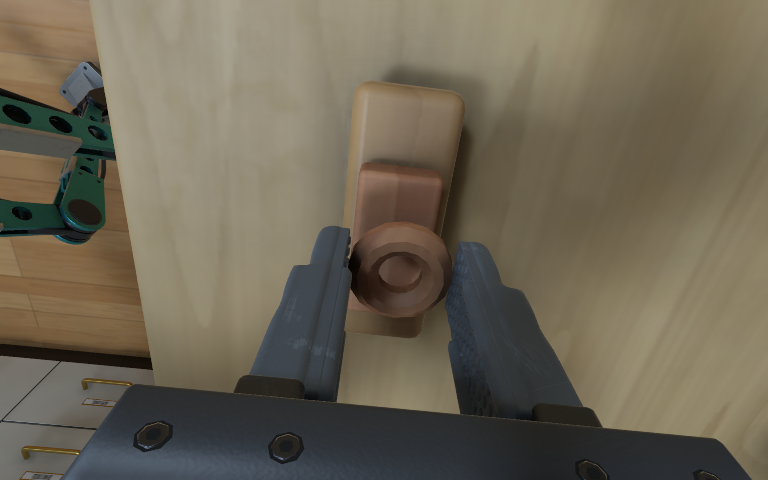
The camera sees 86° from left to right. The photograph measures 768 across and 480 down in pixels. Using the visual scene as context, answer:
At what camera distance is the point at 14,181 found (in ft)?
3.786

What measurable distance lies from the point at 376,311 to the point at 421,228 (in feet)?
0.117

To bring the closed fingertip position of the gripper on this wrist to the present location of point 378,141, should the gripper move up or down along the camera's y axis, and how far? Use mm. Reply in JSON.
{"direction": "up", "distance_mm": 52}

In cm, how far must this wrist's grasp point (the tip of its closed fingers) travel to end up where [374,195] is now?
3.5

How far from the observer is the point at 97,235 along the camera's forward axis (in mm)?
1226

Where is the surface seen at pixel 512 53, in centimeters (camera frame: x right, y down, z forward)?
(6.0, -8.8, 19.5)

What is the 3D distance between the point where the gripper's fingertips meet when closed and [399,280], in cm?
3.6

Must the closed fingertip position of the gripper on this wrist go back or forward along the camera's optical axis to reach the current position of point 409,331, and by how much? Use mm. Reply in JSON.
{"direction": "forward", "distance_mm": 68}

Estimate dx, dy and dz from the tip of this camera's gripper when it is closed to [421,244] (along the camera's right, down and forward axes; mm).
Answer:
(7, -9, -14)

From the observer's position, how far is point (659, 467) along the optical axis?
0.201 ft

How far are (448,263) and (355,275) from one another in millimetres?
33

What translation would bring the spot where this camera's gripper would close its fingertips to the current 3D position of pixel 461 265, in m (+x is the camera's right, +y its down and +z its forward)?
(0.020, -0.002, -0.016)

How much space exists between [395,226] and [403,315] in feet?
0.112

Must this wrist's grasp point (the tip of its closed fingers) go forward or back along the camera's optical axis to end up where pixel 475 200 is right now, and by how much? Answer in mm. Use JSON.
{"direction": "forward", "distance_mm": 75}

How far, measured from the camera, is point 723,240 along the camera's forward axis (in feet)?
0.779

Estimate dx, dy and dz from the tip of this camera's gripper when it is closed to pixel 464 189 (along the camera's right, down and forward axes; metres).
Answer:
(0.038, -0.038, 0.072)

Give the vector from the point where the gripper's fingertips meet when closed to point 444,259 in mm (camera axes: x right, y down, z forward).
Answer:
(15, -3, -9)

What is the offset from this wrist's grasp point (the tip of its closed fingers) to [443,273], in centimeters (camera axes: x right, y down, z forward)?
(1.5, 0.1, -0.9)

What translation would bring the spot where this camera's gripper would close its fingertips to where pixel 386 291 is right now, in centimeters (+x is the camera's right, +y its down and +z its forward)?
(-0.5, 0.9, -0.2)

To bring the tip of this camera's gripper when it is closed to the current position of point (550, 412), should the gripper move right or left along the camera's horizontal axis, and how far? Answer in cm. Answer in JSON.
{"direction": "right", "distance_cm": 2.6}
